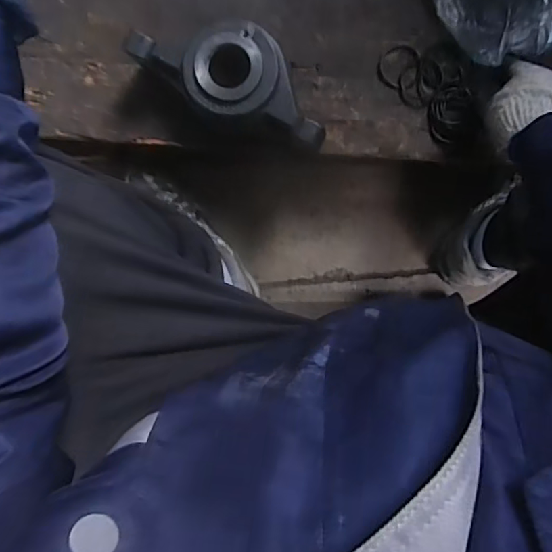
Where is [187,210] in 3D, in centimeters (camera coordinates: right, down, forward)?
(-11.5, -9.3, 72.4)

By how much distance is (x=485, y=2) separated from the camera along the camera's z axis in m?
0.572

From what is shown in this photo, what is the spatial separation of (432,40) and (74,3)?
445 mm

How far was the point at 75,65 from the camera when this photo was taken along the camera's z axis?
658mm

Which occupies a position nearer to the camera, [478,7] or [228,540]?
[228,540]

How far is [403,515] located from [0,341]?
20.3cm

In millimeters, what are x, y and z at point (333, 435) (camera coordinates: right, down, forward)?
(25, 64, 224)

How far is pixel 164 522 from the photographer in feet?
0.667

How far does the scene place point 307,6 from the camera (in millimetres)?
617

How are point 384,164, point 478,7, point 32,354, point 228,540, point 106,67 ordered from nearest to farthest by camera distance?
point 228,540
point 32,354
point 478,7
point 106,67
point 384,164

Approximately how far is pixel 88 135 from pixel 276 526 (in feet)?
1.919

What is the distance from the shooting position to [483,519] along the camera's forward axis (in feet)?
0.598

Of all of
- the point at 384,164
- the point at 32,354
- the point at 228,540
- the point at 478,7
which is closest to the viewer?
the point at 228,540

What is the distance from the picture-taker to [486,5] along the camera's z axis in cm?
57.2

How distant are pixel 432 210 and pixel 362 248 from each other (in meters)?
0.115

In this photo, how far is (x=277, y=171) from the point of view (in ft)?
2.423

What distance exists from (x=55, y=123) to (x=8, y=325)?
47.1 centimetres

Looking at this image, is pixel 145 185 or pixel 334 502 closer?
pixel 334 502

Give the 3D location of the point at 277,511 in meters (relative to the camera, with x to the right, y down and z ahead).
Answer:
(0.002, 0.085, 0.205)

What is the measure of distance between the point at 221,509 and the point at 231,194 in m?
0.566

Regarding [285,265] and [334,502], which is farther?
[285,265]

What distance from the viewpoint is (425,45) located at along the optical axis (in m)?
0.618

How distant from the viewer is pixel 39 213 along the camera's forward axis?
28.5cm
